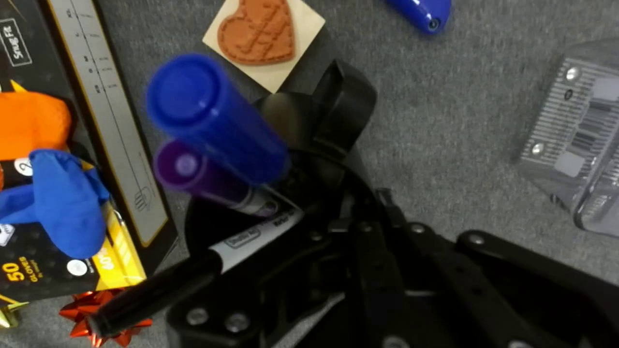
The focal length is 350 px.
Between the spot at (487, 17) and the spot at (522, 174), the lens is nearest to the spot at (487, 17).
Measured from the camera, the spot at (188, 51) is 22.2 cm away.
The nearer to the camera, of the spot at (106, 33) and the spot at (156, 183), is the spot at (106, 33).
